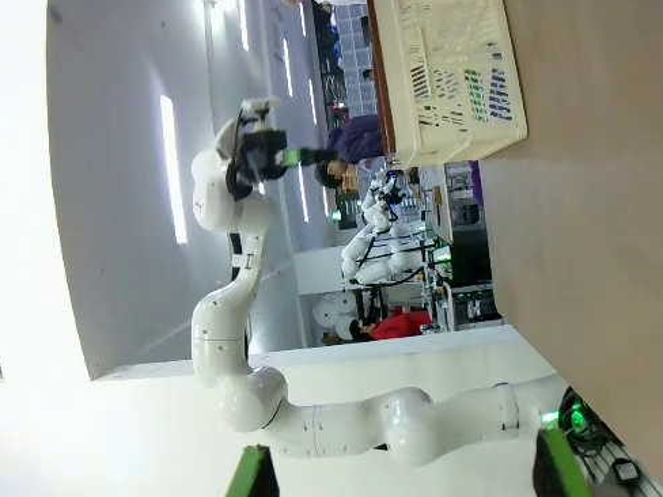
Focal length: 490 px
Pick the nearer of pixel [485, 470] and pixel [431, 279].
pixel [485, 470]

Pick the nearer of pixel [324, 357] and pixel [606, 37].
pixel [606, 37]

Pick the nearer of pixel [409, 72] and pixel [636, 50].
pixel [636, 50]

Range to pixel [239, 10], in meters?
approx. 4.15 m

